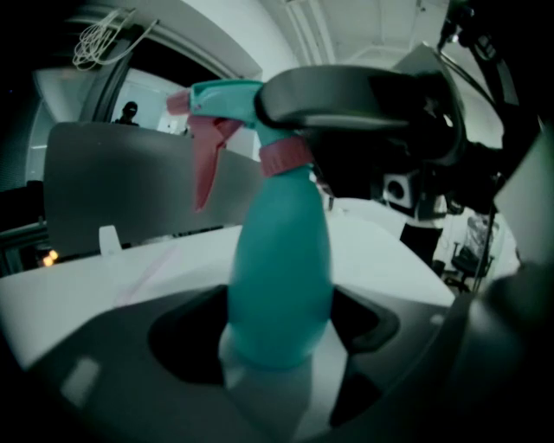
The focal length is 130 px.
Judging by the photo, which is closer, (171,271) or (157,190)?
(171,271)

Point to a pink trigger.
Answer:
(205, 163)

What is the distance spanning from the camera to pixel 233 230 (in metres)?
0.39

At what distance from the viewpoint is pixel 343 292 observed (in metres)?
0.07

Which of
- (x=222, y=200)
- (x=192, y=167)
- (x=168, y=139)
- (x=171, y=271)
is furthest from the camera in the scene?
(x=222, y=200)

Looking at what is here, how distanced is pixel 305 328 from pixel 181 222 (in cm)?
34.3

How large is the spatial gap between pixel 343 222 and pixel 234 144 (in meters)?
0.83

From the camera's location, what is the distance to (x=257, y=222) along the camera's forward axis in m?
0.06

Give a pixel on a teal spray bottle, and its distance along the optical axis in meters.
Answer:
(279, 285), 0.055 meters

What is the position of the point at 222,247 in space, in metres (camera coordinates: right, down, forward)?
(-0.124, 0.056, 0.271)

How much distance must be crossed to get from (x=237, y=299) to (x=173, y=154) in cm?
33.1

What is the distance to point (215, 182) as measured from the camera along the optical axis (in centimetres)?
34.5

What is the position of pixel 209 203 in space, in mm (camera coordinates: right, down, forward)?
(-195, -50, 340)

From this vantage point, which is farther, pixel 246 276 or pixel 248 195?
pixel 248 195

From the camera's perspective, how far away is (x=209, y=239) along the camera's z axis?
0.30 metres

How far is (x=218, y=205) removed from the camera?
37.0 centimetres

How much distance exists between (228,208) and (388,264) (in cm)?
45.9

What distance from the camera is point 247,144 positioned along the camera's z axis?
69.7 cm

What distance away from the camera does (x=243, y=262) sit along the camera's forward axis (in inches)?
2.47

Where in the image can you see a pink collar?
[286, 157]
